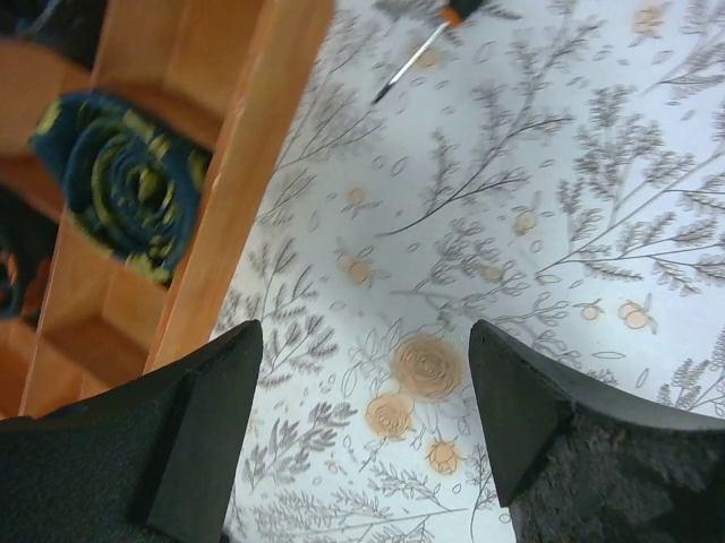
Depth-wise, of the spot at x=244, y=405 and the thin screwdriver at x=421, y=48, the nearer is the spot at x=244, y=405.
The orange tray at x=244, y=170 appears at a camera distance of 23.0 cm.
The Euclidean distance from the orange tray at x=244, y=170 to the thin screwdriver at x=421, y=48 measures 10.9 cm.
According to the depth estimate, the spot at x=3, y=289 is 25.6 cm from the camera.
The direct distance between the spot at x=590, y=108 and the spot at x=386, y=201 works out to 10.5 cm.
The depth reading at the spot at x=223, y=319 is 29.0 cm.
